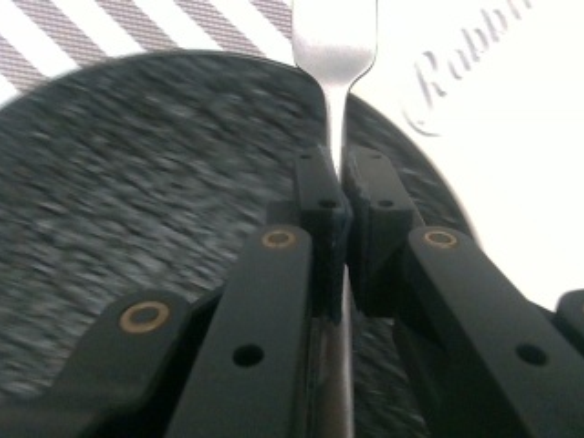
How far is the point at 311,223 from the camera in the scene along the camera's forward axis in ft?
0.29

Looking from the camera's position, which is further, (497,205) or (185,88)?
(497,205)

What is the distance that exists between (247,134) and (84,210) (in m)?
0.06

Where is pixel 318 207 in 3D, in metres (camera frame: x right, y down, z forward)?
(0.006, -0.003, 0.088)

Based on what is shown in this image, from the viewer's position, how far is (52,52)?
15.7cm

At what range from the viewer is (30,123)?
134mm

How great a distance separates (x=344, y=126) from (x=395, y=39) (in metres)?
0.06

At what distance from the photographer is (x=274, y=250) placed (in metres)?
0.08

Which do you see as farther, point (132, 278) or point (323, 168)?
point (132, 278)

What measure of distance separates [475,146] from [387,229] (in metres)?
0.10

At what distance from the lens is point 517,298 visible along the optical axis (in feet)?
0.20

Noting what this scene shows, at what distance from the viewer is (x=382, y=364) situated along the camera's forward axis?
0.468ft

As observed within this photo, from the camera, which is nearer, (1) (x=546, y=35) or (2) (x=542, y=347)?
(2) (x=542, y=347)

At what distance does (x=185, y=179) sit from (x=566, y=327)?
0.12m

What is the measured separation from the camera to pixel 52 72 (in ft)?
0.51

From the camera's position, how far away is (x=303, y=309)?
0.06 metres

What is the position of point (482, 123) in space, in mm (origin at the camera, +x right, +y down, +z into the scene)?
(82, -41, 167)

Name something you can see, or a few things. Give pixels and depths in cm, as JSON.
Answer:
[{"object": "silver fork", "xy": [333, 55], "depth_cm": 12.6}, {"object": "tray", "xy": [81, 194], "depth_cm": 13.9}]
